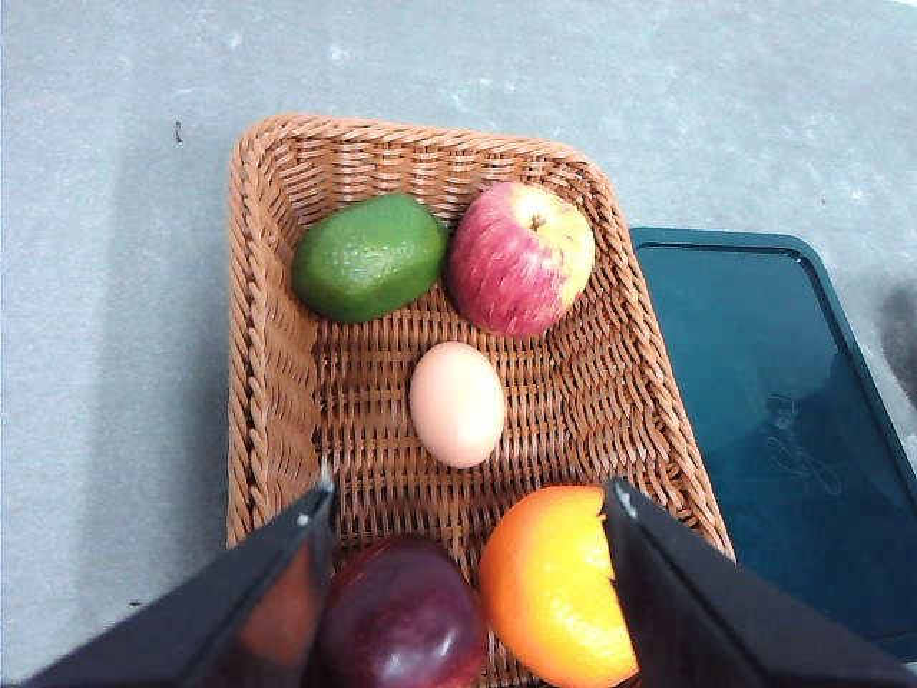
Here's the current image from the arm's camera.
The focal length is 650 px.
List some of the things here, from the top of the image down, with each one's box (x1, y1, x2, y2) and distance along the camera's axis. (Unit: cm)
brown wicker basket: [228, 115, 731, 583]; 33.5 cm
red apple: [447, 182, 595, 337]; 30.0 cm
green avocado: [292, 194, 448, 322]; 29.5 cm
dark teal tray: [632, 228, 917, 661]; 38.2 cm
brown egg: [410, 341, 506, 469]; 29.3 cm
orange fruit: [480, 486, 638, 688]; 24.3 cm
dark purple fruit: [304, 536, 487, 688]; 22.0 cm

